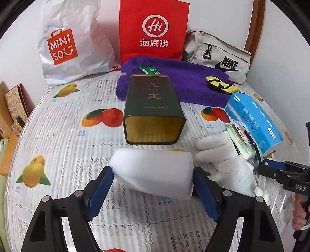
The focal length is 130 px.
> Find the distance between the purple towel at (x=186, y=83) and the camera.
34.6 centimeters.
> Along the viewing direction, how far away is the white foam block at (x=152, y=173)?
Maybe 10.3 centimeters.
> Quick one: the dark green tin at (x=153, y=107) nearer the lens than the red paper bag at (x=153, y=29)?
yes
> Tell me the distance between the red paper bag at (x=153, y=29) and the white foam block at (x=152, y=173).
My estimate is 41.5 centimeters.
